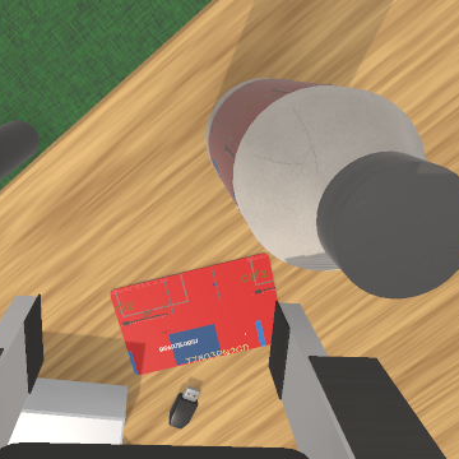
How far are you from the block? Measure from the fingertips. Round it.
Roughly 13 centimeters
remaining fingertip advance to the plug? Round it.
Roughly 11 centimeters
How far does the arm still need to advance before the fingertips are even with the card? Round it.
Roughly 11 centimeters
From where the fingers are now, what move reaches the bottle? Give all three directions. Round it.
4 centimeters right, then 5 centimeters up, then 3 centimeters back
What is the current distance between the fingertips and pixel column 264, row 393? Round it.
Roughly 17 centimeters
